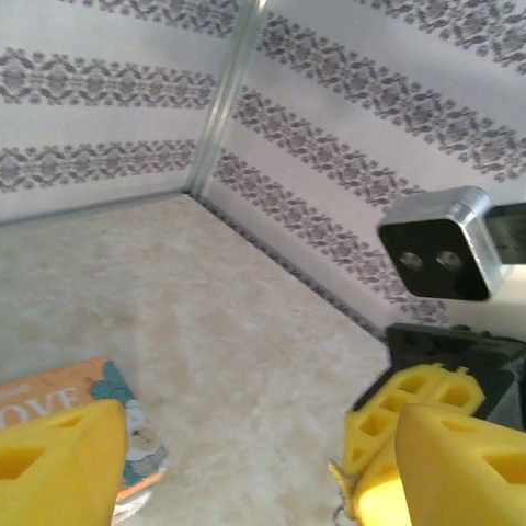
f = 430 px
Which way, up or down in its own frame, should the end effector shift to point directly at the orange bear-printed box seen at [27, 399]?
down

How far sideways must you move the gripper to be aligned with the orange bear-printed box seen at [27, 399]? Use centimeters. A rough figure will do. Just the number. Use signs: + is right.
-19

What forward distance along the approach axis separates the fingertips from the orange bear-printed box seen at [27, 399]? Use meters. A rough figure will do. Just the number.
0.20

